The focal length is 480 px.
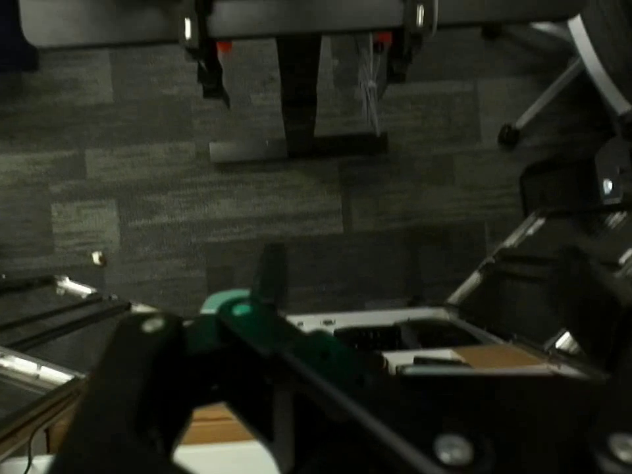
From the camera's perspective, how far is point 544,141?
1613mm

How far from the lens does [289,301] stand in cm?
160.6

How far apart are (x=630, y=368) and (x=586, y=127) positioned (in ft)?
5.864

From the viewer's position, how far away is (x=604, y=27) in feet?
3.827

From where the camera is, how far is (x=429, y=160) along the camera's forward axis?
1617 millimetres

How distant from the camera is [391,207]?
1.617m

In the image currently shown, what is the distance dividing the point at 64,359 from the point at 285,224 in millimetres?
851

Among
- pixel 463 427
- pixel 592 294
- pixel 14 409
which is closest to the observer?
pixel 463 427

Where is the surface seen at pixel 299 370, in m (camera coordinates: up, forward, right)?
(-0.024, 0.088, -0.003)

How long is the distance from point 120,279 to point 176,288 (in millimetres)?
185

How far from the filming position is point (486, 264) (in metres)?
1.481

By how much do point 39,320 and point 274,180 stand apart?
80.8cm

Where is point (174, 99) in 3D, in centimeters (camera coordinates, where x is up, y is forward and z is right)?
(45.2, 159.8, -46.4)

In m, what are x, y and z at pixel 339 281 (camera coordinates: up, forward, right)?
(-0.149, 1.611, 0.078)

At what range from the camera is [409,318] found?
1412 mm

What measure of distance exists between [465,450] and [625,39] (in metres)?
1.370

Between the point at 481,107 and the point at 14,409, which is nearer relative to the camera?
the point at 14,409

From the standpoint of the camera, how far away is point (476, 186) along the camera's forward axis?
1.620 metres

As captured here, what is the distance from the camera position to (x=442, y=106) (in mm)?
1612

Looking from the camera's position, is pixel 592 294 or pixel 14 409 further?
pixel 14 409

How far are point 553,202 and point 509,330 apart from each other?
60.0cm

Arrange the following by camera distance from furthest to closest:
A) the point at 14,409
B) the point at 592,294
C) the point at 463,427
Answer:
the point at 14,409 > the point at 592,294 > the point at 463,427
